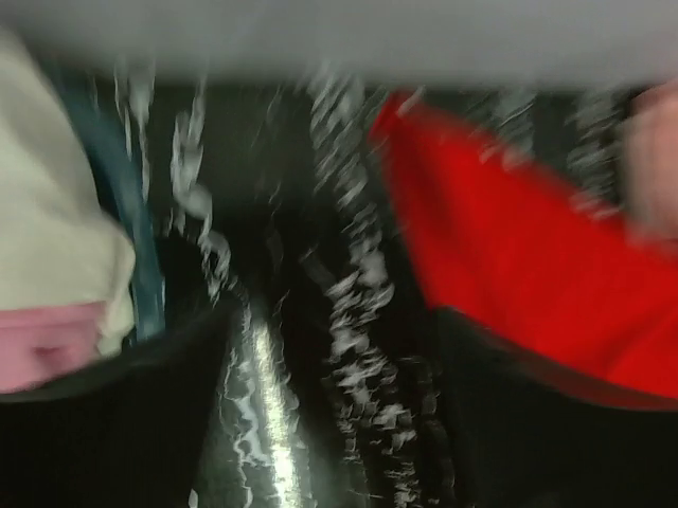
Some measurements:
In this photo, of the spot at pixel [423, 220] and the spot at pixel [650, 161], the more distant one is the spot at pixel [650, 161].
The spot at pixel [89, 265] is at a depth of 18.0 cm.
The range from the camera to the spot at pixel [319, 347] is 33.3 cm.
Of the spot at pixel [301, 469] and the spot at pixel [491, 385], the one in front from the camera's view is the spot at pixel [491, 385].
The spot at pixel [465, 199] lies at roughly 36.9 cm from the camera.
